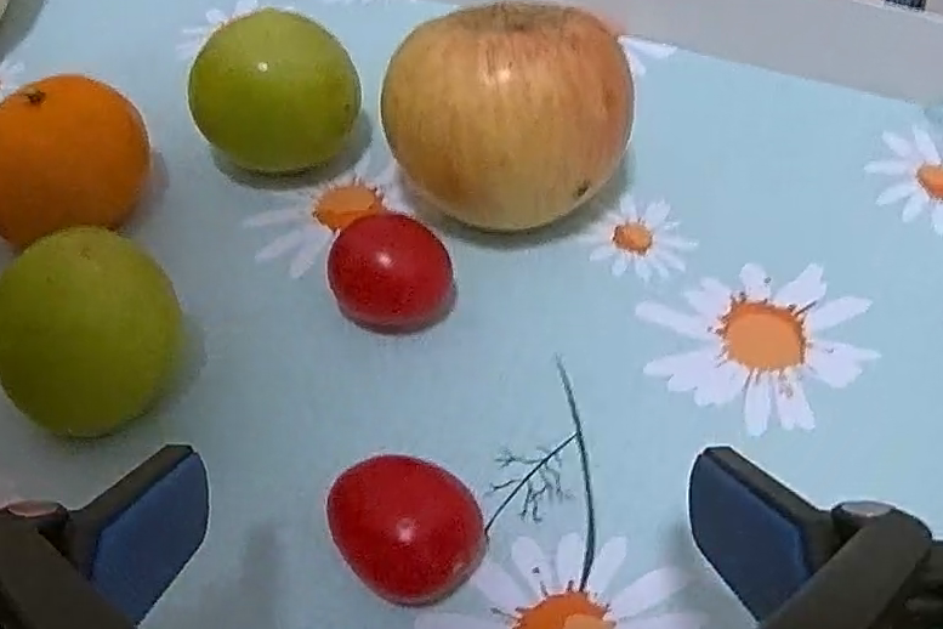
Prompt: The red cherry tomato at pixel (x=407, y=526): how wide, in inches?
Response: Close to 1.2 in.

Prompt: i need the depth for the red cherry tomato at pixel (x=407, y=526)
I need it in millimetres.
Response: About 181 mm from the camera.

